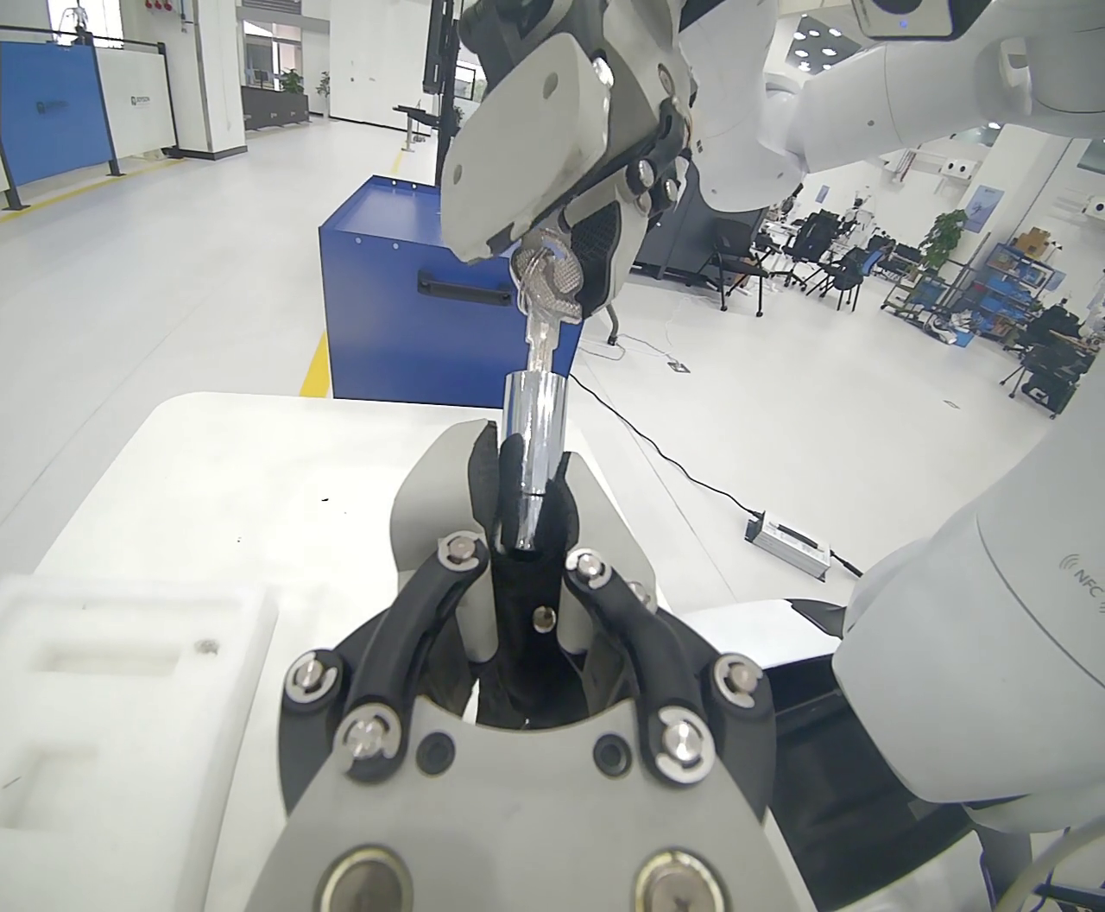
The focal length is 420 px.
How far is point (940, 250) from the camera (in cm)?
475.5
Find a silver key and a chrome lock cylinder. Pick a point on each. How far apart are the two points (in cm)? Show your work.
Silver key: pixel (545, 293), depth ≈ 13.2 cm
Chrome lock cylinder: pixel (534, 433), depth ≈ 12.3 cm
Gap in the image plane ≈ 4.6 cm
Depth gap = 13.2 - 12.3 = 0.9 cm
Total distance = √(gap in the image plane² + depth gap²) = √(4.6² + 0.9²) = 4.7 cm
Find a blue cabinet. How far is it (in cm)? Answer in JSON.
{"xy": [389, 293], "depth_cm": 60.9}
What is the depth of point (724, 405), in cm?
236.3
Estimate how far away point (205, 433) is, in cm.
50.3
